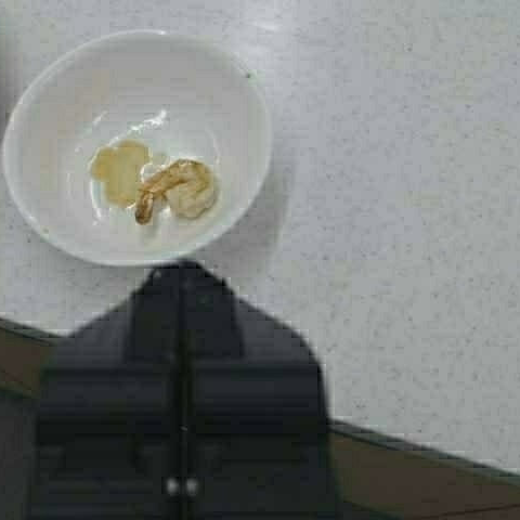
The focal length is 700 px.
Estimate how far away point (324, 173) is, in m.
0.388
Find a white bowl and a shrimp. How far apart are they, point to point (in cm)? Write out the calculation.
White bowl: pixel (172, 92), depth ≈ 39.8 cm
Shrimp: pixel (186, 183), depth ≈ 37.8 cm
Difference in the image plane ≈ 5.5 cm
Depth difference = 39.8 − 37.8 = 2.0 cm
Total distance = √(difference in the image plane² + depth difference²) = √(5.5² + 2.0²) = 5.9 cm
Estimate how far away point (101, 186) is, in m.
0.390
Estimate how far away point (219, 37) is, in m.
0.426
